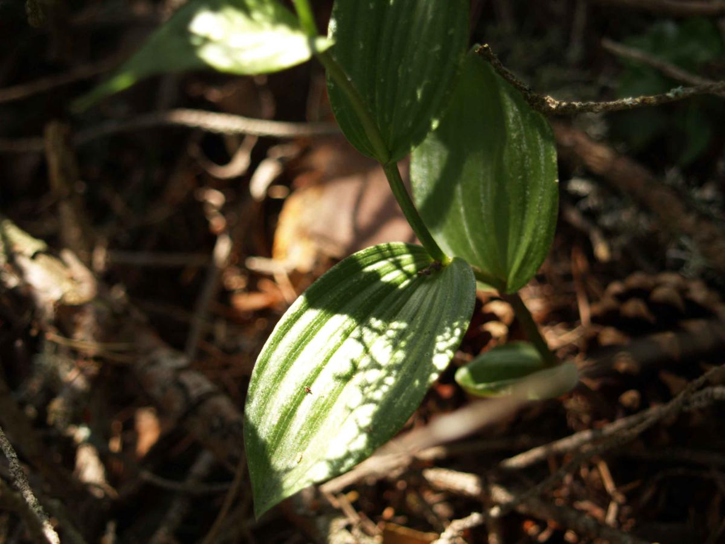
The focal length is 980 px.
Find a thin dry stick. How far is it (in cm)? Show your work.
Pixel: (208, 126)
Edge pixels: (80, 132), (336, 126)
Size in the image = √((336 − 80)² + (132 − 126)²) = 256 px
Physical size ≈ 10.8 cm
Depth = focal length × physical size / size in the image = 980 × 10.8 / 256 = 41.3 cm
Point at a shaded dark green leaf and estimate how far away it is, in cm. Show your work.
Pixel: (489, 179)
Edge pixels: (472, 53), (504, 290)
Size in the image = √((504 − 472)² + (290 − 53)²) = 239 px
Physical size ≈ 6.6 cm
Depth = focal length × physical size / size in the image = 980 × 6.6 / 239 = 27.1 cm
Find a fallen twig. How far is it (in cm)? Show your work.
Pixel: (655, 62)
Edge pixels: (602, 40), (713, 83)
Size in the image = √((713 − 602)² + (83 − 40)²) = 119 px
Physical size ≈ 3.9 cm
Depth = focal length × physical size / size in the image = 980 × 3.9 / 119 = 32.1 cm
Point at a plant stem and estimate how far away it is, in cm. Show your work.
Pixel: (412, 213)
Edge pixels: (385, 164), (443, 265)
Size in the image = √((443 − 385)² + (265 − 164)²) = 116 px
Physical size ≈ 3.0 cm
Depth = focal length × physical size / size in the image = 980 × 3.0 / 116 = 25.3 cm
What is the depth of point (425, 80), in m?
0.249
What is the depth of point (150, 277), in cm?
40.8
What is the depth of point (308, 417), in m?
0.230
